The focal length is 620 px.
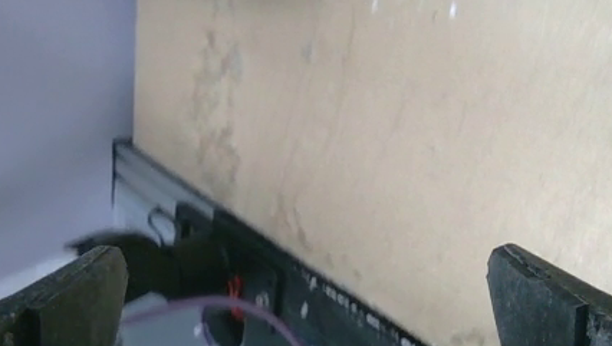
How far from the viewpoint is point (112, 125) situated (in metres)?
0.830

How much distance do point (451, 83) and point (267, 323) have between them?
305 millimetres

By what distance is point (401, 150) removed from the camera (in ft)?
1.471

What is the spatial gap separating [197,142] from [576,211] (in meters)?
0.434

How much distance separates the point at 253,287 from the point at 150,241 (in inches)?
4.25

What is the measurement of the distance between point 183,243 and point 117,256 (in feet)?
1.568

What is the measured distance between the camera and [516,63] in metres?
0.368

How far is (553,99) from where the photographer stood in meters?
0.352

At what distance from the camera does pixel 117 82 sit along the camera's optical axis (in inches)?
31.99

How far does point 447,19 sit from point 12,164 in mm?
594

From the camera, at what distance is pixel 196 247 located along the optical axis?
0.615m

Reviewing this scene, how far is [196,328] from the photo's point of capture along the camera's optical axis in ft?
2.352

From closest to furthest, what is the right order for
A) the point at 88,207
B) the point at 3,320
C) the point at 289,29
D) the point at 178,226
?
the point at 3,320 → the point at 289,29 → the point at 178,226 → the point at 88,207

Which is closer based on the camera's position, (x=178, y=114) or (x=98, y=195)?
(x=178, y=114)

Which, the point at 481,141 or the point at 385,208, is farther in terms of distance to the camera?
the point at 385,208

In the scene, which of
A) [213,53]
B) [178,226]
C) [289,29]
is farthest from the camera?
[178,226]

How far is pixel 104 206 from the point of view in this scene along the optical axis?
865 mm

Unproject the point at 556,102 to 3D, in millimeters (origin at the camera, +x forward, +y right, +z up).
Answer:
(351, 142, 40)

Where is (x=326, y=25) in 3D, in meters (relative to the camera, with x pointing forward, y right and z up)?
(0.497, 0.017, 0.117)

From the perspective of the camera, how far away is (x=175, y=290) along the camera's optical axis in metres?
0.579

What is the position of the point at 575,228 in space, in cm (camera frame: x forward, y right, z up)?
(35.0, 15.3, -3.2)

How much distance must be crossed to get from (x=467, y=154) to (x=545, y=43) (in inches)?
3.35

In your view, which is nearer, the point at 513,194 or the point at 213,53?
the point at 513,194
